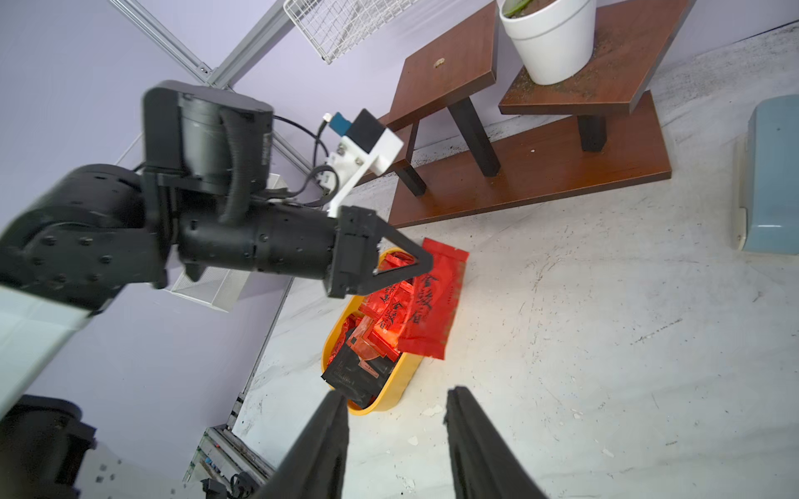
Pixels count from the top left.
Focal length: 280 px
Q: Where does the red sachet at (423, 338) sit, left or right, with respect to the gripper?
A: The red sachet at (423, 338)? right.
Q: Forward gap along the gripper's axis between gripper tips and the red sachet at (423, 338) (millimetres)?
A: 147 millimetres from the fingertips.
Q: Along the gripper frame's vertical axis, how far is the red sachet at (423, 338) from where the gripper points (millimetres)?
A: You'd move 115 millimetres down.
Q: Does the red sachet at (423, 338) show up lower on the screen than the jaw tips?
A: No.
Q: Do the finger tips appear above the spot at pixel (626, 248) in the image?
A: No.
